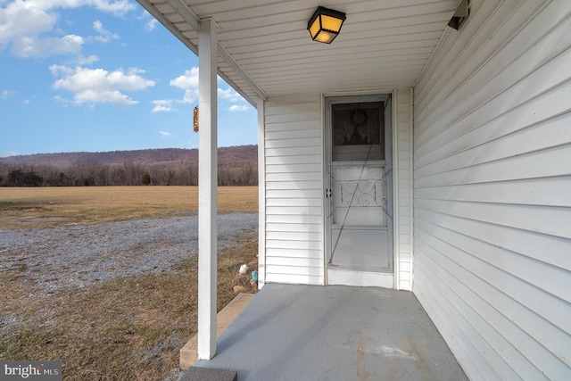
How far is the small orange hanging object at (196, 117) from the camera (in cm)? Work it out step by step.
Opposite edges: (196, 106), (195, 132)
True span ~ 20.3 cm
Span in the image = sqrt((196 - 195)**2 + (132 - 106)**2) = 26 px
Focal length ~ 250 px
Depth = focal length * true span / span in the image = 250 * 20.3 / 26 = 195.2 cm
